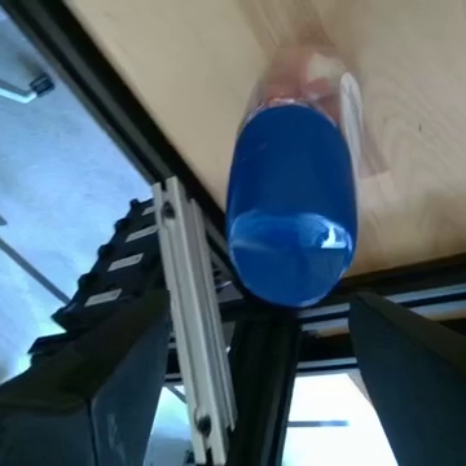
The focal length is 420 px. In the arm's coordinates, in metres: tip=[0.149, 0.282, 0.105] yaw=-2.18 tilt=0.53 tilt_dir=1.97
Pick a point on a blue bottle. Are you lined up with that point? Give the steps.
Blue bottle: pixel (291, 194)
Spot straight below the gripper: (278, 264)
Gap right in the picture: about 0.001 m
Gap up in the picture: about 0.020 m
Picture right, in the arm's axes = (cos(yaw), sin(yaw)) = (cos(-2.18), sin(-2.18)) = (-0.572, -0.820)
Picture up, in the arm's axes = (-sin(yaw), cos(yaw)) = (0.820, -0.572)
Move = gap right * picture right + gap up * picture up = 0.001 * (-0.572, -0.820) + 0.020 * (0.820, -0.572) = (0.016, -0.012) m
Goal = tip + move = (0.149, 0.282) + (0.016, -0.012) = (0.165, 0.270) m
Distance to move = sqrt(0.016^2 + (-0.012)^2) = 0.02000 m
Lined up (within 0.02 m)? 0.02000 >= 0.02, so no
